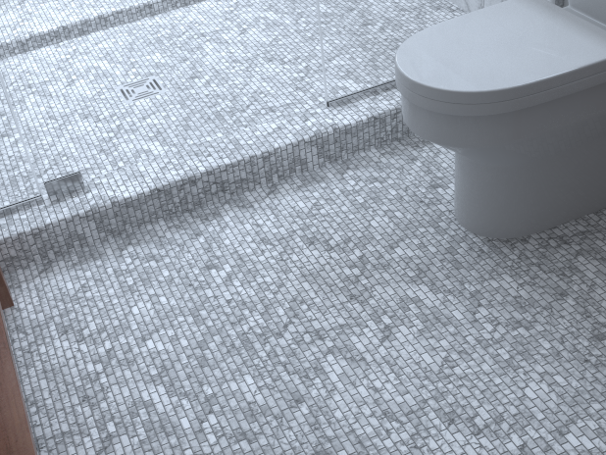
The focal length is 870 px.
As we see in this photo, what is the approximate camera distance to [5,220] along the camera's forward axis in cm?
218

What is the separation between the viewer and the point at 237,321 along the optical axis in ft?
6.44

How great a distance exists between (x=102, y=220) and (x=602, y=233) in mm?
1222

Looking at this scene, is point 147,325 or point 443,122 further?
point 147,325

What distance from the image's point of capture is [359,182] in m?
2.35

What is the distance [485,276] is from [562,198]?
0.27 meters

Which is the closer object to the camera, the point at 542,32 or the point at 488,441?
the point at 488,441

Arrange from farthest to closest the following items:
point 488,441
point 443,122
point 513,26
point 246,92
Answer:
1. point 246,92
2. point 513,26
3. point 443,122
4. point 488,441

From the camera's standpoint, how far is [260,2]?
4626 millimetres

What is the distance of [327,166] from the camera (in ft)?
7.96

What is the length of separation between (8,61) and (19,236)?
252cm

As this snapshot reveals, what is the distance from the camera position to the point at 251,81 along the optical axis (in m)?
4.21

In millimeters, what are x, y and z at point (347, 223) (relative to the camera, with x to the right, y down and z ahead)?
(112, -11, 2212)

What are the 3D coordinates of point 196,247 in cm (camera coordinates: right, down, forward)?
(-27, 5, 219)

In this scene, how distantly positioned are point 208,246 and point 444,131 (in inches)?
26.8

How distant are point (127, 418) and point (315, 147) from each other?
95 cm

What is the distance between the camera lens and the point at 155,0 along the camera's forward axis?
4.50 metres

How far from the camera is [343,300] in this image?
6.52 feet

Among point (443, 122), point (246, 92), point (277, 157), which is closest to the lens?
point (443, 122)

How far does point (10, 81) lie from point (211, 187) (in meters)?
2.38

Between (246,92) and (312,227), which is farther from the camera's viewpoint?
(246,92)

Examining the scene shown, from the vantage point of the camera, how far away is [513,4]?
2055mm

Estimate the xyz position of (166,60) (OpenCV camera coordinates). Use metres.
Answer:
(-0.68, -0.83, 4.26)
